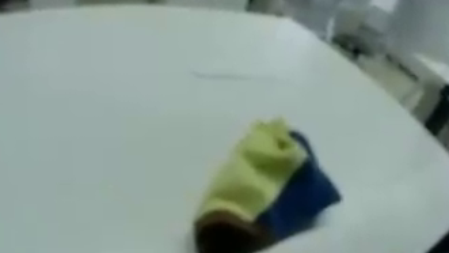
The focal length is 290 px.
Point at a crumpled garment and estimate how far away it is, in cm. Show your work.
Pixel: (265, 191)
Edges: (228, 156), (279, 241)
Size in pixels = √((279 − 228)² + (241 − 156)²) = 99 px
Actual size ≈ 13.6 cm
Distance from the camera = focal length × actual size ÷ size in pixels = 290 × 13.6 ÷ 99 = 39.8 cm
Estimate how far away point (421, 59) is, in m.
1.854
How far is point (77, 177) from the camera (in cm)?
39.3
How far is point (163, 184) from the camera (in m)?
0.415
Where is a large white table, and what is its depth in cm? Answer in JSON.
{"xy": [26, 161], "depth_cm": 39.1}
